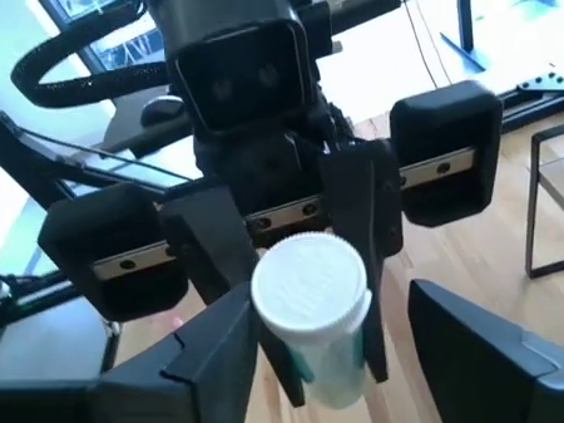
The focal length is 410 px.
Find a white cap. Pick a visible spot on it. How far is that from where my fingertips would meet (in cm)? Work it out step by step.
Where the fingertips would meet: pixel (341, 295), depth ≈ 10.9 cm
White cap: pixel (310, 293), depth ≈ 9.0 cm
Forward = object depth - fingertip depth = 9.0 - 10.9 = -1.9 cm
Right of the fingertips ≈ -0.9 cm
Down from the fingertips ≈ -0.4 cm
Total distance = sqrt(forward^2 + right^2 + down^2) = sqrt((-1.9)^2 + (-0.9)^2 + (-0.4)^2) = 2.1 cm
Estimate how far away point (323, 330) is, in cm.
8.6
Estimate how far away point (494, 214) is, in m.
0.50
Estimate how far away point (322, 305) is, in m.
0.09
